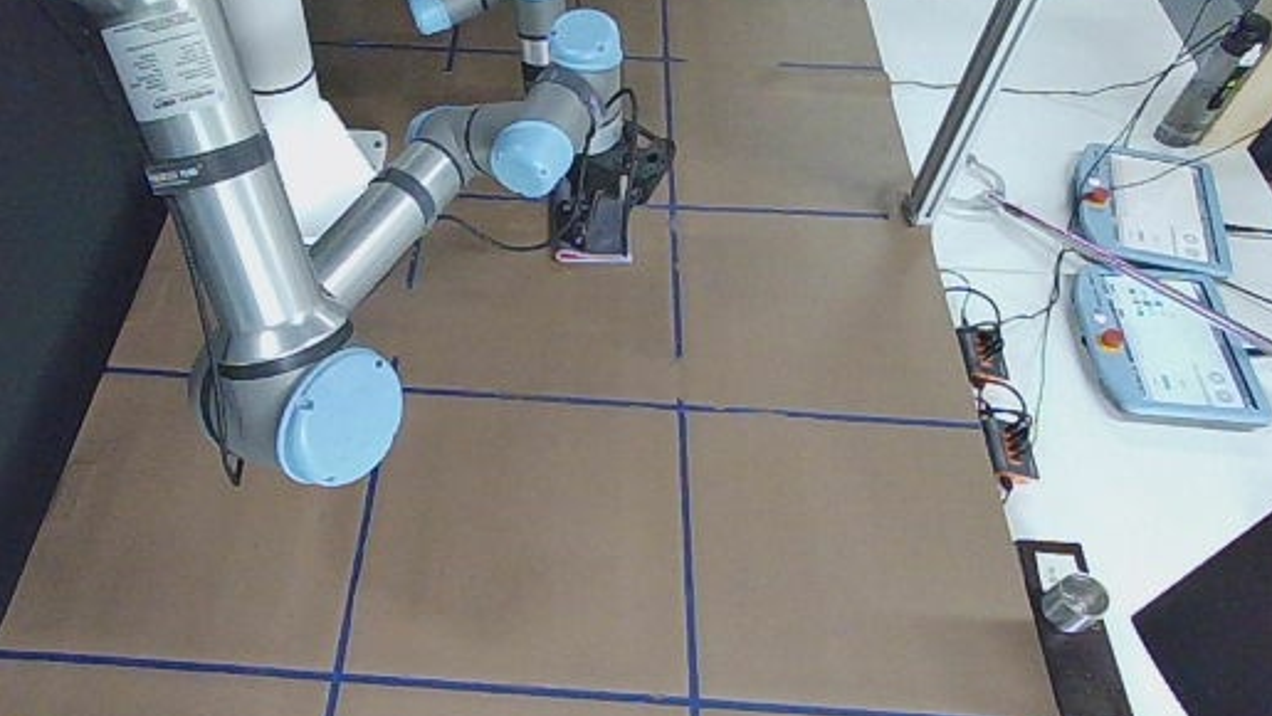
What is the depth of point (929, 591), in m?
1.08
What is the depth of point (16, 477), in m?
1.25
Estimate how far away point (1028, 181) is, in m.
1.65
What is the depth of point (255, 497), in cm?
115.3
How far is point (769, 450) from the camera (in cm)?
119.5
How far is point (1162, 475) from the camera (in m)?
1.29
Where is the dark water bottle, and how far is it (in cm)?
(1241, 45), 157.2 cm
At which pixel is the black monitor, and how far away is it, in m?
(1226, 635), 0.884 m
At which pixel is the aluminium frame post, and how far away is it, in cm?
(1001, 53), 118.6 cm
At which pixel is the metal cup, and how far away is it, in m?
(1070, 603), 1.078 m
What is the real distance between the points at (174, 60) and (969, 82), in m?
1.08
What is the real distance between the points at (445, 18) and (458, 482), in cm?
72.6
